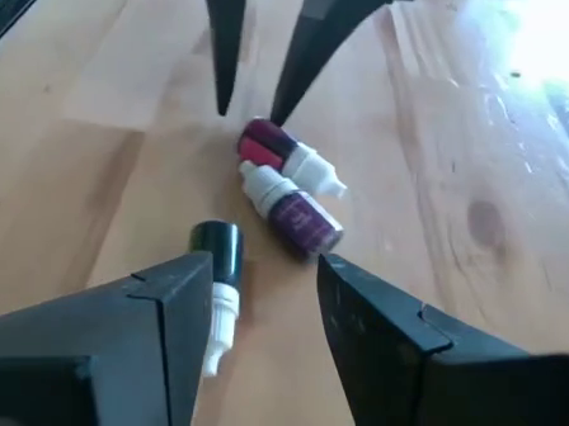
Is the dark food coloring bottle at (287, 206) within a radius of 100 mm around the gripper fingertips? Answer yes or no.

yes

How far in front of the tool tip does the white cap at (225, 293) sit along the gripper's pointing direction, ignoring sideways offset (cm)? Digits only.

1.6

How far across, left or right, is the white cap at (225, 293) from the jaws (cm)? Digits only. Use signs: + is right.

-1.2

